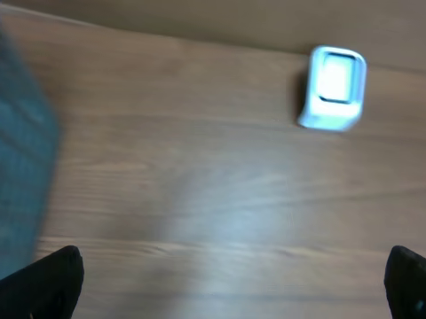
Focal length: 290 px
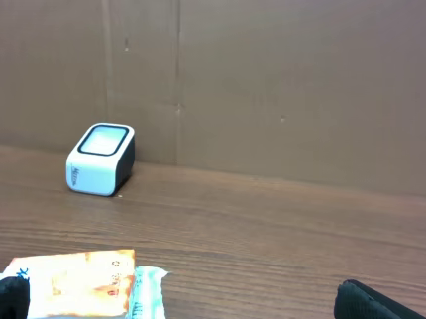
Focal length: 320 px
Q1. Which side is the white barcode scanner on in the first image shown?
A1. right

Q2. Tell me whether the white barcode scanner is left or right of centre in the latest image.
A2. left

